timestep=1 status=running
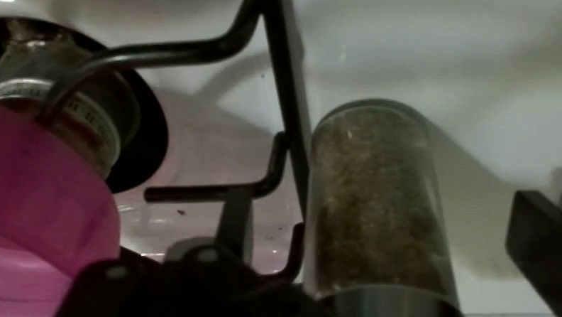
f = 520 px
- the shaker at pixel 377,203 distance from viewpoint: 5.8 inches
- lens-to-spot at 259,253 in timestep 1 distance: 11.5 inches
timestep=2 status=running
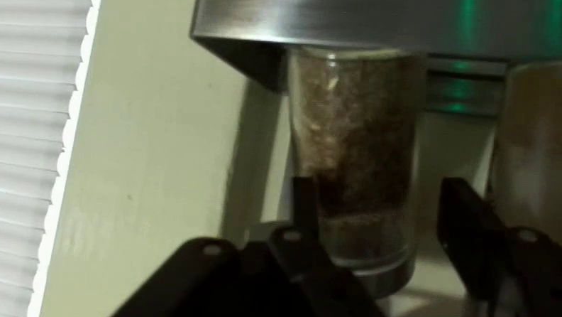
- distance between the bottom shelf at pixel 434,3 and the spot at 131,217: 6.4 inches
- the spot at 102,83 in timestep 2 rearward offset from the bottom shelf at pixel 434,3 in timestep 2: 4.4 inches
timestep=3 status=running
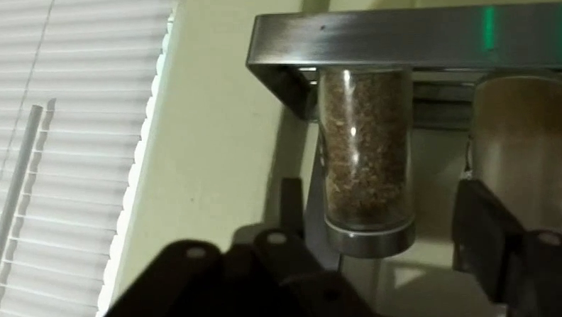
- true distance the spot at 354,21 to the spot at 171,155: 6.0 inches
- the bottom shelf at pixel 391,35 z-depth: 8.5 inches
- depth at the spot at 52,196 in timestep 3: 19.2 inches
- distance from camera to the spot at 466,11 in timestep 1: 6.4 inches
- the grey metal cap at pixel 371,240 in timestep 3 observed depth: 9.4 inches
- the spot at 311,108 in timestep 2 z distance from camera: 6.3 inches
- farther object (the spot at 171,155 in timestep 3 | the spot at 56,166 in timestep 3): the spot at 56,166 in timestep 3
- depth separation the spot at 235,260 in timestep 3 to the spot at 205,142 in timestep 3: 7.6 inches
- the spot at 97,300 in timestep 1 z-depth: 4.0 inches
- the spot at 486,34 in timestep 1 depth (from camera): 6.6 inches
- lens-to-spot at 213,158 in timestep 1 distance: 9.7 inches
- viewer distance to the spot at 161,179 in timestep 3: 12.6 inches
